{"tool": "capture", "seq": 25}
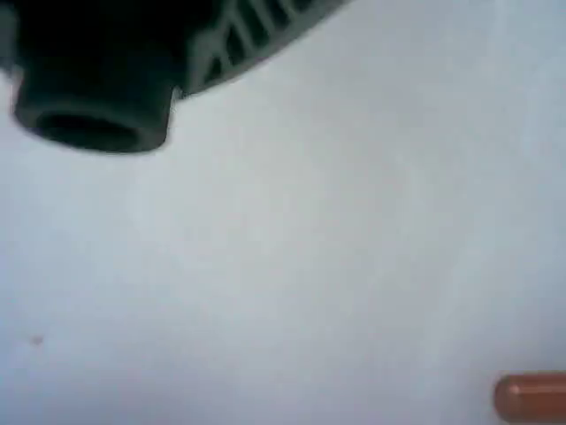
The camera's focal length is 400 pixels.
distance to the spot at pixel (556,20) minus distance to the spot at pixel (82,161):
-0.04 m
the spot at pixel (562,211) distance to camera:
0.20 m
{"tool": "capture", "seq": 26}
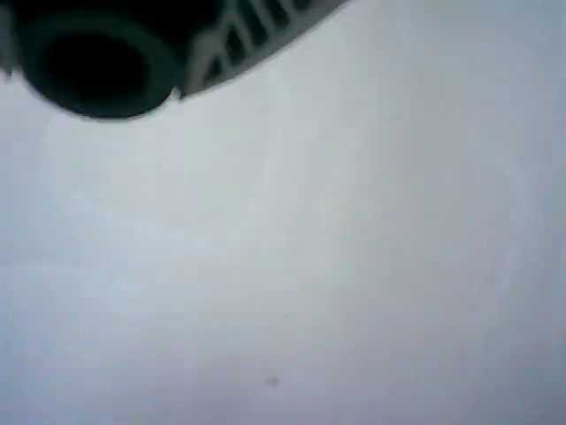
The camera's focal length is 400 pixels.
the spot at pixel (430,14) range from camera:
0.21 m
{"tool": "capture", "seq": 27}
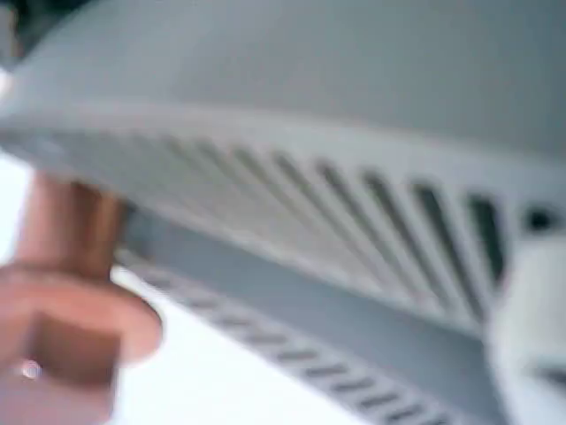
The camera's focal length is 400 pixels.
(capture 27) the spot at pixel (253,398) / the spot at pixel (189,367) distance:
0.04 m
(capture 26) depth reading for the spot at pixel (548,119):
0.22 m
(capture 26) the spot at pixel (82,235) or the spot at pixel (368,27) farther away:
The spot at pixel (82,235)
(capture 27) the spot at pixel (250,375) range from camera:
0.24 m
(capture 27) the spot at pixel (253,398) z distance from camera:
0.23 m
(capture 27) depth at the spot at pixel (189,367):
0.24 m
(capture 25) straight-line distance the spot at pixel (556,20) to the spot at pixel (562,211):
0.09 m
